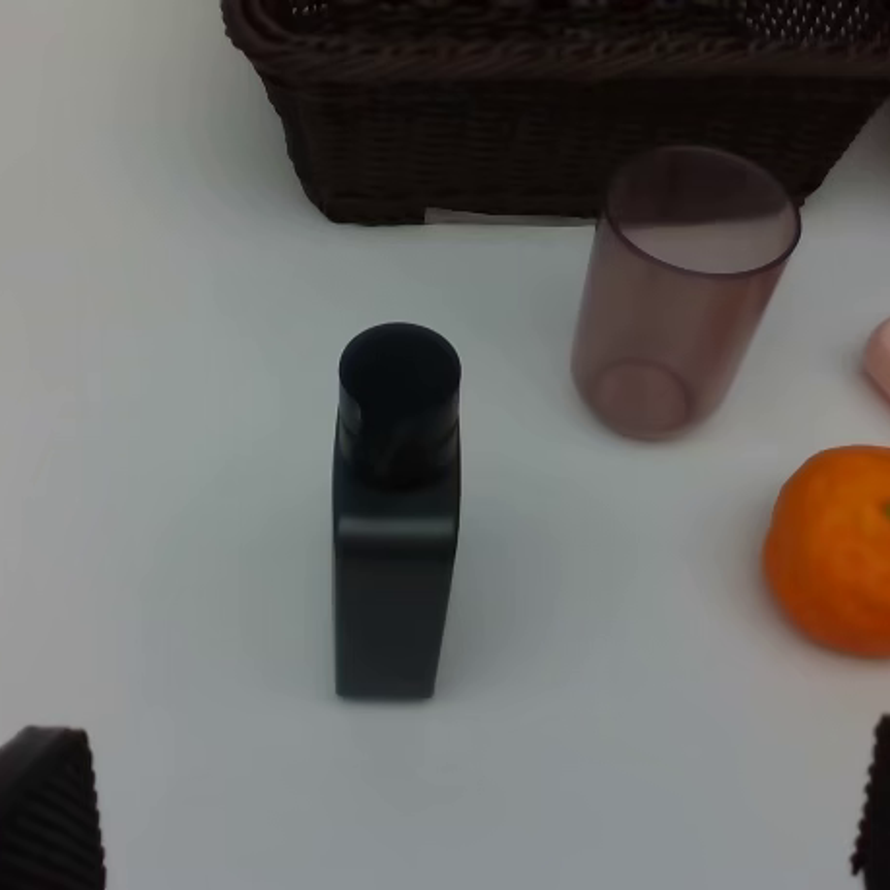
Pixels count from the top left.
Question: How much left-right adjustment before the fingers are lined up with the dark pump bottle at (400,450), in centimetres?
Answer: Around 1.4 cm to the left.

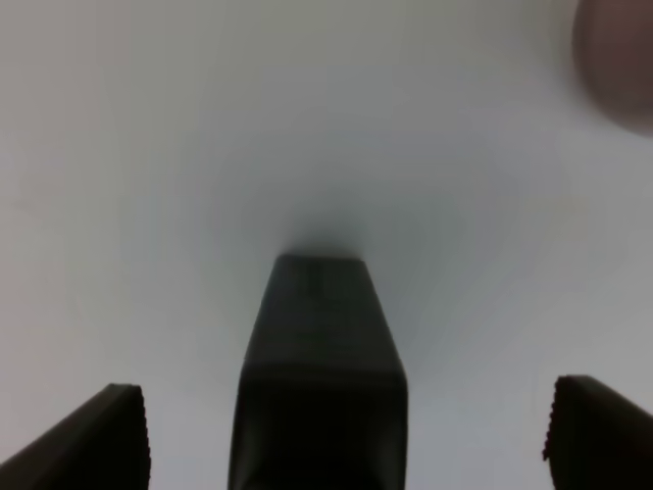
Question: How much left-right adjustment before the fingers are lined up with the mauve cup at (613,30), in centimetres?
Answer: Around 6.7 cm to the right.

